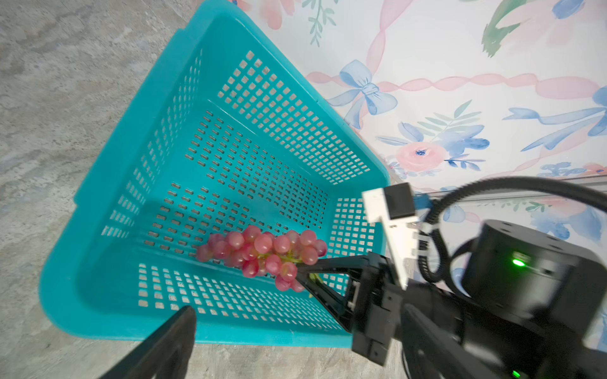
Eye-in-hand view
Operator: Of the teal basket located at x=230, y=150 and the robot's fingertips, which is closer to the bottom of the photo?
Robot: the robot's fingertips
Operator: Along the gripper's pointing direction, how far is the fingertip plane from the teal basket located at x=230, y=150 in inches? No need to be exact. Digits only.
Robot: 9
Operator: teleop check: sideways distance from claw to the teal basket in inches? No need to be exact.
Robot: left: 4
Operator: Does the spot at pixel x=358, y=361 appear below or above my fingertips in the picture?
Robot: below
